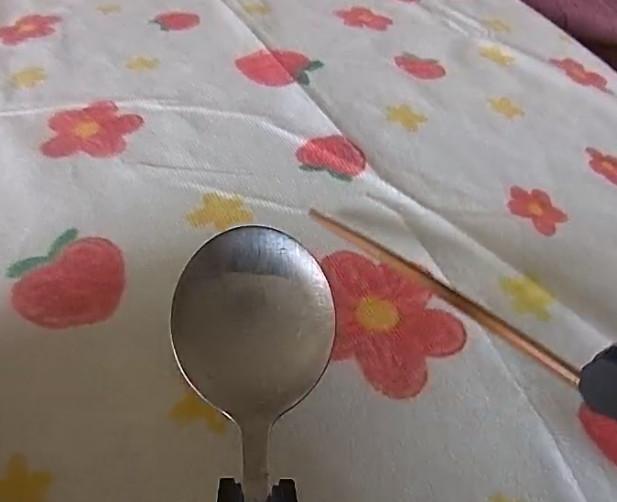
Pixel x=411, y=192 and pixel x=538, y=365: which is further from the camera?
Pixel x=411, y=192 lies farther out.

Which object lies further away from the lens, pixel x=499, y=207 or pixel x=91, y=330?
Pixel x=499, y=207 is the more distant one.

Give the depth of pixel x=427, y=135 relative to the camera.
I'd estimate 32 centimetres.

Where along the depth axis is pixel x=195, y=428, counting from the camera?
I'd say 18 centimetres.

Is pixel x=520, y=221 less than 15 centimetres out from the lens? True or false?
false

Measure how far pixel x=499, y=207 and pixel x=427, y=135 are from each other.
~6 centimetres

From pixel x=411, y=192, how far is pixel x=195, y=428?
It comes to 16 centimetres.

